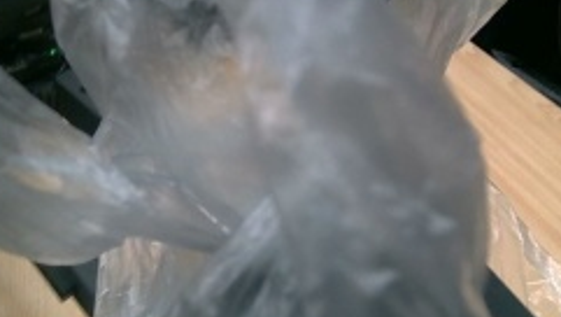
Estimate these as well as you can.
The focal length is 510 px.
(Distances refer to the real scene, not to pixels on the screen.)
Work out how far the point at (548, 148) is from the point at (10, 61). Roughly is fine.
I get 0.49 m.
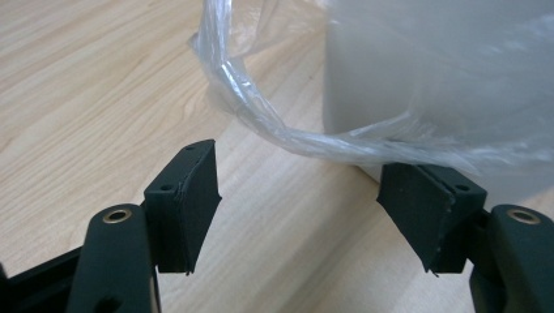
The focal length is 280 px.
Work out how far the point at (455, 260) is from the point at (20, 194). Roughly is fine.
I get 0.23 m.
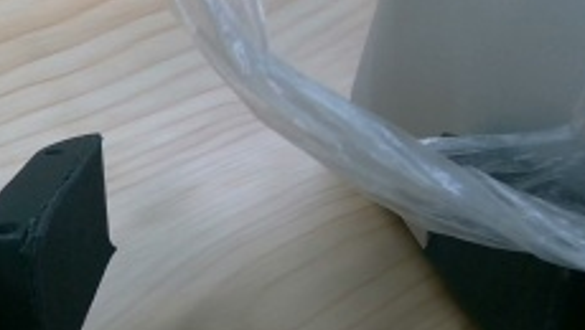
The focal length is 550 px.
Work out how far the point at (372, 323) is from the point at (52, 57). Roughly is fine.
I get 0.12 m.
